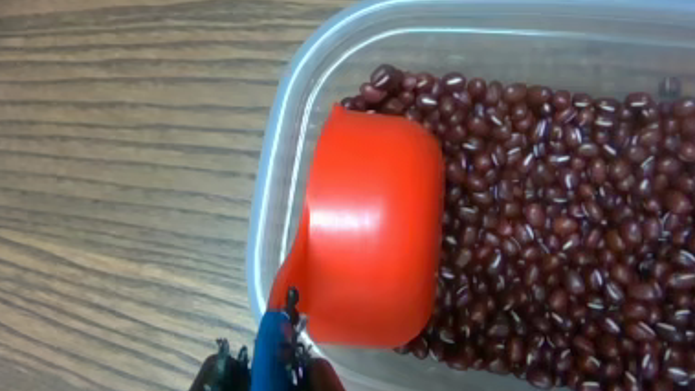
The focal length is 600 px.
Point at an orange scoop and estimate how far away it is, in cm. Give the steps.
Location: (358, 267)
Edges: (337, 342), (408, 122)
Span in the image = sqrt((408 - 337)**2 + (342 - 122)**2) = 231 px
Physical span ~ 5.8 cm
Depth = focal length * physical span / span in the image = 600 * 5.8 / 231 = 15.1 cm
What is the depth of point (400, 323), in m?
0.145
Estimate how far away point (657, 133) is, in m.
0.179
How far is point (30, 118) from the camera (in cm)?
27.6
